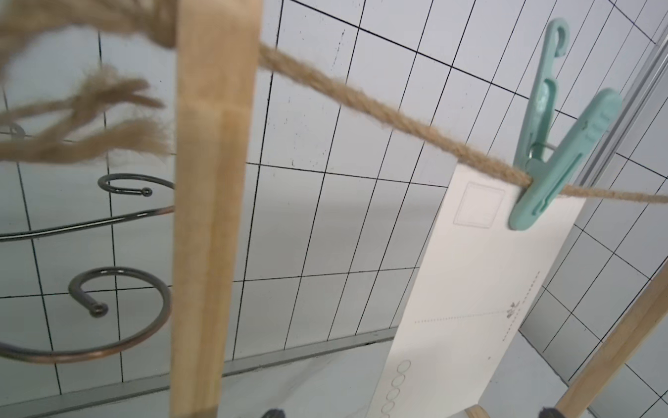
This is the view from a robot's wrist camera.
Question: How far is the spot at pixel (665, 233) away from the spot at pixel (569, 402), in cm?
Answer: ~39.1 cm

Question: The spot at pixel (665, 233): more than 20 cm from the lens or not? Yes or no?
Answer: yes

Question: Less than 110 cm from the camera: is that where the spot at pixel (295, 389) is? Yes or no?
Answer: yes

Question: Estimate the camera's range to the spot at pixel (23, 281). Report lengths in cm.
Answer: About 39.6 cm from the camera.

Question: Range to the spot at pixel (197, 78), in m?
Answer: It's roughly 0.065 m from the lens.

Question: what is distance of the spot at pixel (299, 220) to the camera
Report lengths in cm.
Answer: Depth: 47.0 cm.

